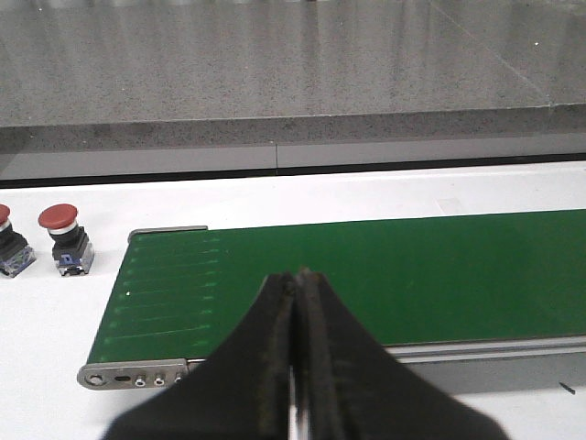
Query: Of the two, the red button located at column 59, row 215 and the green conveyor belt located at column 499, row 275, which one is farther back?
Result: The red button
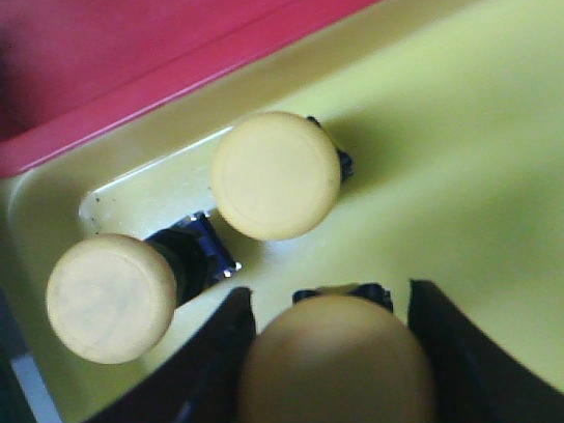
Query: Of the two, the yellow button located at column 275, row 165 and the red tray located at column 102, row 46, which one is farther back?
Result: The red tray
